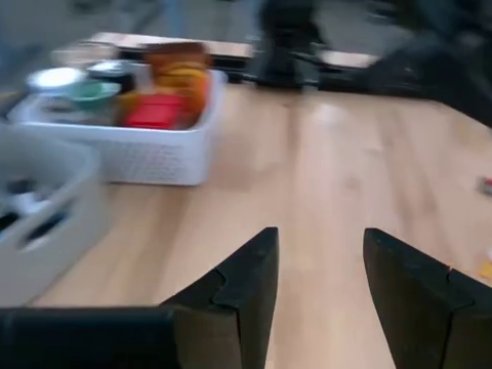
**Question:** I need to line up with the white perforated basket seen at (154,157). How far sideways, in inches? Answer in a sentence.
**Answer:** The side-to-side move that centers the gripper on the white perforated basket seen at (154,157) is 6 in left.

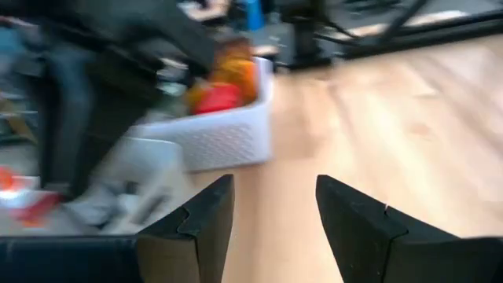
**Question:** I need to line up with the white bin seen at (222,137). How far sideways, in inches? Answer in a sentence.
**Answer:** The side-to-side move that centers the gripper on the white bin seen at (222,137) is 2 in left.

